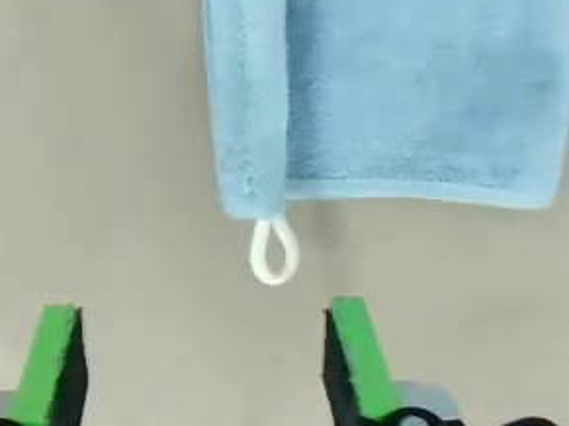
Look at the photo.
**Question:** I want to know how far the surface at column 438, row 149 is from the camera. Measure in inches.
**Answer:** 11.7 inches from the camera.

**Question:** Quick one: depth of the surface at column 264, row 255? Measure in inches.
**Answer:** It's 12.9 inches away.

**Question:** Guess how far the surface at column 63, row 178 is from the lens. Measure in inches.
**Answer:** 13.0 inches, roughly.

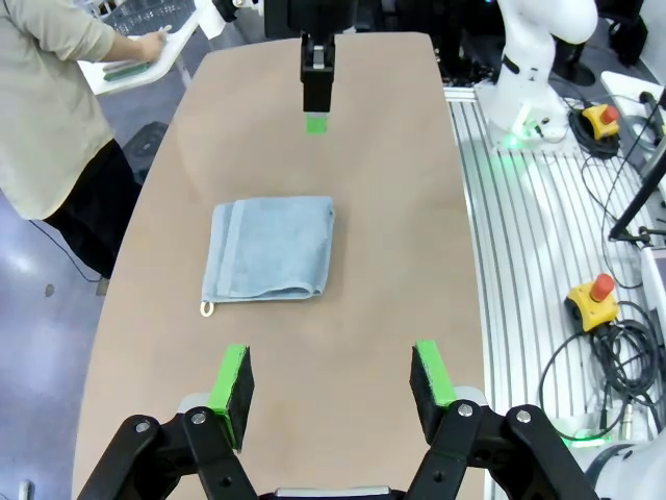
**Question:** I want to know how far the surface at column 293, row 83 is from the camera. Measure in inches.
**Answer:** 30.0 inches from the camera.

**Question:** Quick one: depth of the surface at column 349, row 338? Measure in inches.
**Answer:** It's 19.3 inches away.

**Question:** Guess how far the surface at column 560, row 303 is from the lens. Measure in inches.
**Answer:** 23.9 inches, roughly.

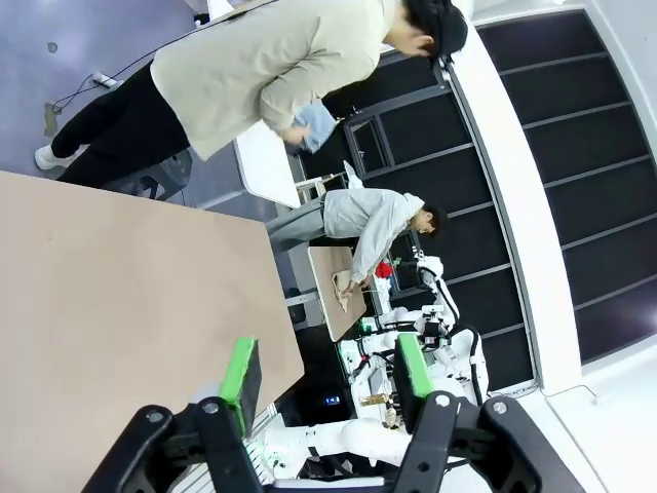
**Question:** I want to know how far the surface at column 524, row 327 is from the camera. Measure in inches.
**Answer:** 176.8 inches from the camera.

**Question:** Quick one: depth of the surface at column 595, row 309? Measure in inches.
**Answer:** It's 163.2 inches away.

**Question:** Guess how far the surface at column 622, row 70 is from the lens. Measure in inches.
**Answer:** 147.8 inches, roughly.

